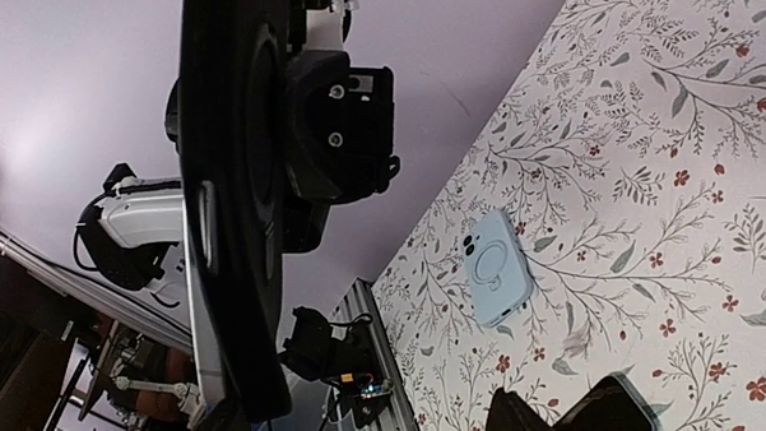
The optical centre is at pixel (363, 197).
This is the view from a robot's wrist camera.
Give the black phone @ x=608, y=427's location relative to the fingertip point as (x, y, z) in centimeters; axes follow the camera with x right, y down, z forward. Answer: [18.4, 12.1, 16.7]
